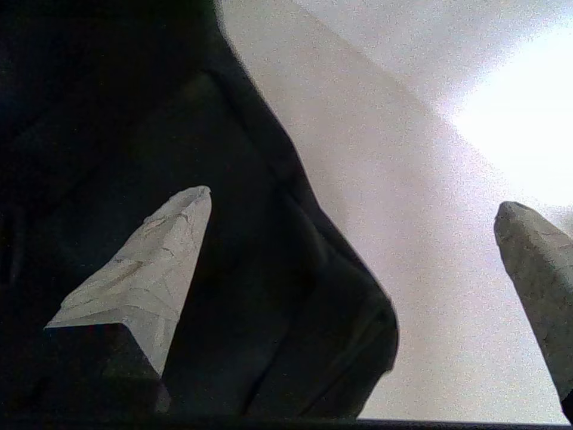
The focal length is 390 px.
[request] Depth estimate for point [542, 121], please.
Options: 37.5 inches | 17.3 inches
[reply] 17.3 inches
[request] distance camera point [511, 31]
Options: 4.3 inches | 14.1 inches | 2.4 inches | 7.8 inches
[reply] 14.1 inches
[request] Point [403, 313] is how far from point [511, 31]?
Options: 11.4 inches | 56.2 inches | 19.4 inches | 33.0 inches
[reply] 11.4 inches
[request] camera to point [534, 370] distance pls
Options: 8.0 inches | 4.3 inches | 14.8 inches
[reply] 14.8 inches
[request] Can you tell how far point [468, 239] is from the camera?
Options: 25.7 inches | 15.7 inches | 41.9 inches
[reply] 15.7 inches
